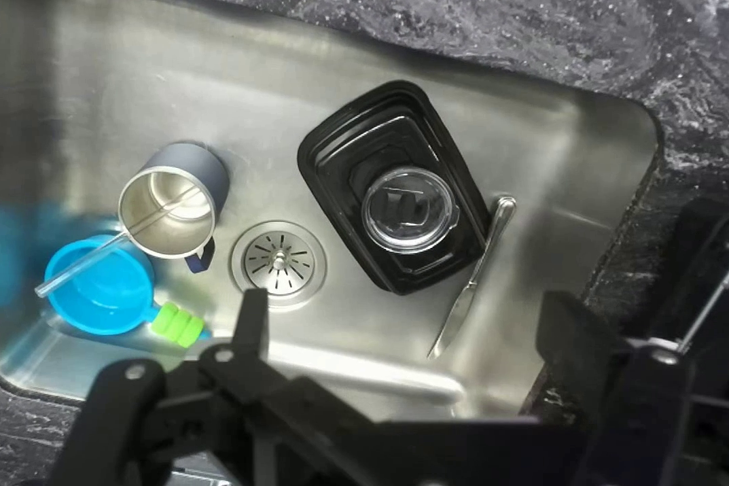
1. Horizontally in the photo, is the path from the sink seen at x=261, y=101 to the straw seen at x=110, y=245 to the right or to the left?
left
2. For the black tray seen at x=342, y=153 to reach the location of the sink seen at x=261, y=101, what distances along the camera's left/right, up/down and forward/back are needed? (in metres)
left: 0.083 m, up: 0.059 m, forward: 0.024 m
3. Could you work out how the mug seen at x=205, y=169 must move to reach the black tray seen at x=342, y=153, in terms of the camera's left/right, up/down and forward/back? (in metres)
right: 0.136 m, up: 0.015 m, back: 0.003 m
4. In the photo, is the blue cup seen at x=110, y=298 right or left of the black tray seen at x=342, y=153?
left
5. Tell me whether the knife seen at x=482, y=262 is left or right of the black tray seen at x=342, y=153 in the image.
right
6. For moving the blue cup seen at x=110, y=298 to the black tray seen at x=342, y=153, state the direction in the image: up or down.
up
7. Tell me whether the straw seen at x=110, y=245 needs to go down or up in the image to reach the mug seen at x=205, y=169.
up
